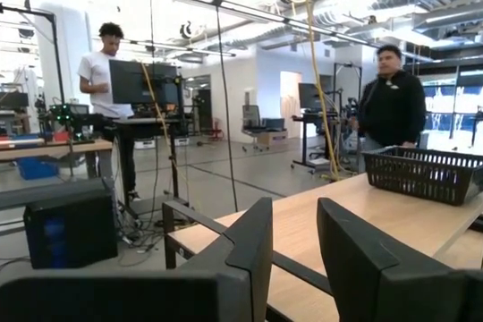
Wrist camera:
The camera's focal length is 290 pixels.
To center on the basket at pixel column 443, row 177, the arm must translate right.
Ignoring sideways offset, the basket at pixel column 443, row 177 is ahead of the fingertips along the gripper's axis by 23.8 cm.
